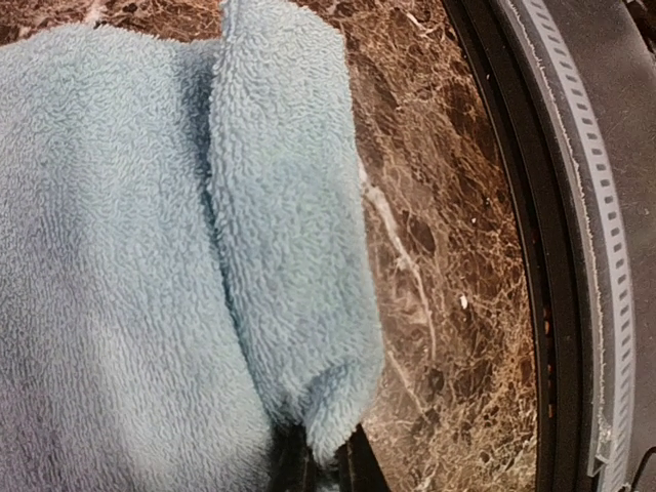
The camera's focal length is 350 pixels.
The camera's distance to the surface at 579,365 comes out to 15.4 cm.
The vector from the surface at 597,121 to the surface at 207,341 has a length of 27.5 cm.
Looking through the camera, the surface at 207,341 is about 7.9 cm away.
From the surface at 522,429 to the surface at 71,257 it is 19.2 cm.
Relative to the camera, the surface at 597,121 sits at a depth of 18.7 cm.
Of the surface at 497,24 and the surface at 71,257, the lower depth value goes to the surface at 71,257.
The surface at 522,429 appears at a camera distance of 13.5 cm.
